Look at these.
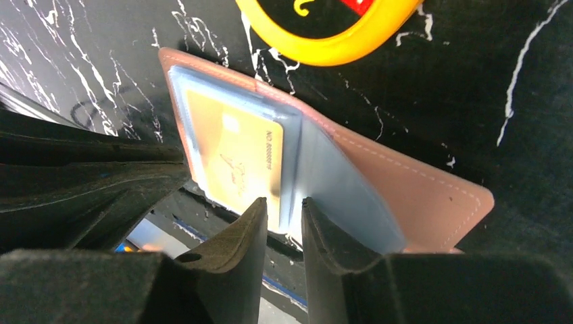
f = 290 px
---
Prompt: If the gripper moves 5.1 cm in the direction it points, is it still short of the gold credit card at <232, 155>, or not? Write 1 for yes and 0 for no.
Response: 0

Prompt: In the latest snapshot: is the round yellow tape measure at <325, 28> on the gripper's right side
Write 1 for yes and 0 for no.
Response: 1

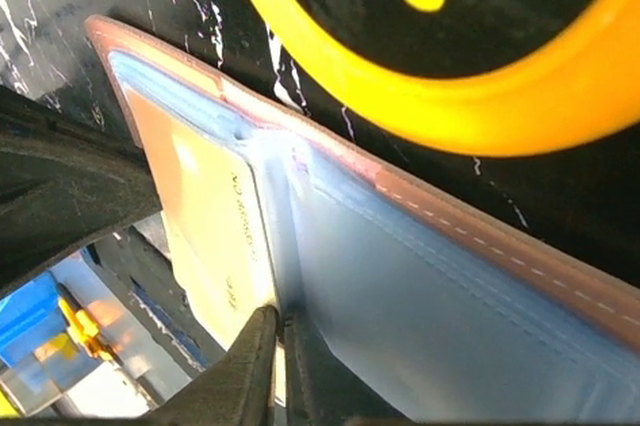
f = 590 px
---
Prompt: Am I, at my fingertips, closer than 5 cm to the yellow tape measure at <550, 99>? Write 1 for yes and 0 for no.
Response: 0

